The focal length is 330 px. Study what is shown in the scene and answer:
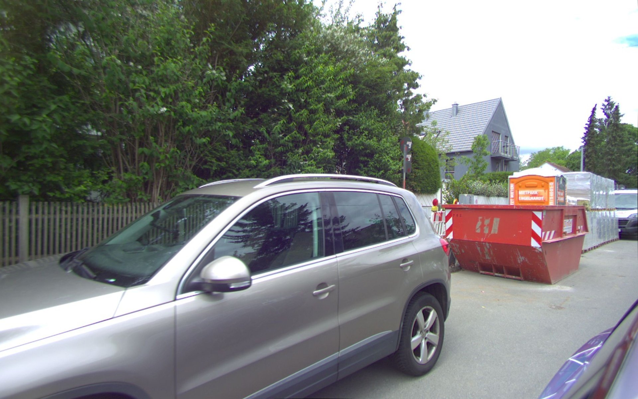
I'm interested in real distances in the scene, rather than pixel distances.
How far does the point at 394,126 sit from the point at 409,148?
74 centimetres

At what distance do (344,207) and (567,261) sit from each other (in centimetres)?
637

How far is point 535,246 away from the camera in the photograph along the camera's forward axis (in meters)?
5.82

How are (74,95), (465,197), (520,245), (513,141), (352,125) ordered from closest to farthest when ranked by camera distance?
(74,95) → (520,245) → (352,125) → (465,197) → (513,141)

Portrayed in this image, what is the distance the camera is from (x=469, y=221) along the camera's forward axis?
6.52 metres

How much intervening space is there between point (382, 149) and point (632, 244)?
1069 centimetres

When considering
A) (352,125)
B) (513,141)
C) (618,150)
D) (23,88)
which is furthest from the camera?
(618,150)

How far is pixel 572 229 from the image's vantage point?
6.64 meters

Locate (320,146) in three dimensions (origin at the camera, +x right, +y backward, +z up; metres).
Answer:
(0.12, -7.24, 1.04)

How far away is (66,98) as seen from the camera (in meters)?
4.40

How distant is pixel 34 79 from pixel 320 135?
458cm

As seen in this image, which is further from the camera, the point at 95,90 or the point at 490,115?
the point at 490,115

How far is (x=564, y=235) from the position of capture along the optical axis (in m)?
5.74

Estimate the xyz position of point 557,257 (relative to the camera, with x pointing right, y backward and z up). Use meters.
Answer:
(4.44, -6.03, -1.08)

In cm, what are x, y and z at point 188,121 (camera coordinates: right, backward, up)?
(-197, -513, 111)

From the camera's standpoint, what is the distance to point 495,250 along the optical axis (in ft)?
20.6

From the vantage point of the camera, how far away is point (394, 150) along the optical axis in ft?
26.8

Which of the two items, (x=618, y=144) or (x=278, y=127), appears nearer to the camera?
(x=278, y=127)

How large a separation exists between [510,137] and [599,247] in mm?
26674

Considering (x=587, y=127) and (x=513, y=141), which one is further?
(x=587, y=127)

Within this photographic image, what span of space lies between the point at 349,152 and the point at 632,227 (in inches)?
542

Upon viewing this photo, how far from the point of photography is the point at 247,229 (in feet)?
11.2

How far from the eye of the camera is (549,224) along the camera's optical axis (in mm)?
5680
